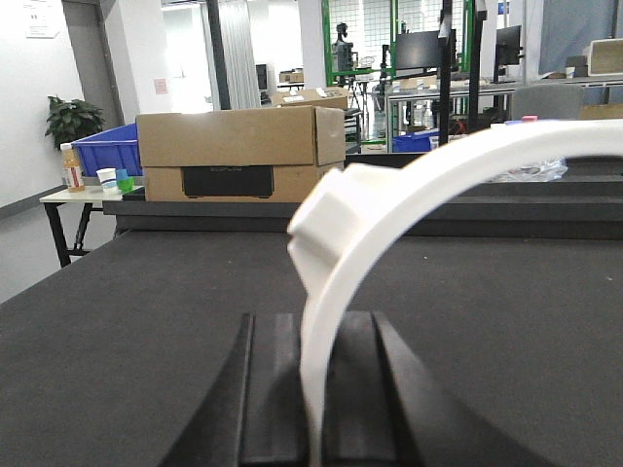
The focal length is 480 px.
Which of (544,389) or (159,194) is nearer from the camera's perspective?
(544,389)

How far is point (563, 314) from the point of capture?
70.8 cm

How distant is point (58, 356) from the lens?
2.389 feet

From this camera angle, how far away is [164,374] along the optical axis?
66.2 cm

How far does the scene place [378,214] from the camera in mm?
82

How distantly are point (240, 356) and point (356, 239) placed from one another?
0.032 metres

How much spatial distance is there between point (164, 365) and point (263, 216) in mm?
497

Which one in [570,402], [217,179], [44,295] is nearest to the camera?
[570,402]

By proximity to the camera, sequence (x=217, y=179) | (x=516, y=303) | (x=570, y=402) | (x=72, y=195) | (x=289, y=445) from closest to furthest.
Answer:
(x=289, y=445), (x=570, y=402), (x=516, y=303), (x=217, y=179), (x=72, y=195)

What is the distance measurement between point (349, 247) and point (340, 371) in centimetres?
2.3

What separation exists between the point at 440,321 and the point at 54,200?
1555 millimetres

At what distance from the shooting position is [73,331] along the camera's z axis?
2.604 ft

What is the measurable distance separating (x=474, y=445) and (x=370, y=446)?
0.61 inches

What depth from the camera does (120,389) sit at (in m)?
0.638

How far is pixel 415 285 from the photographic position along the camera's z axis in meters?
0.833

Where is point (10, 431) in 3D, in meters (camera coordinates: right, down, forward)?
(-0.361, 0.257, 0.581)

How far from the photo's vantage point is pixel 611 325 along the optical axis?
2.208 ft

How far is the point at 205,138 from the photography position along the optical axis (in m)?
1.126

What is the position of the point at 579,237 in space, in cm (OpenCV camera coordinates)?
(52.4, 3.9, 94.7)

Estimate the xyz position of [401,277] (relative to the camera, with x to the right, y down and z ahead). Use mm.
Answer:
(162, 107, 864)

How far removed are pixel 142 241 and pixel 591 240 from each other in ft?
3.195

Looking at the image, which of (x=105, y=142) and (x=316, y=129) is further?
(x=105, y=142)

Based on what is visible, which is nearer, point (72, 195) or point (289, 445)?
point (289, 445)
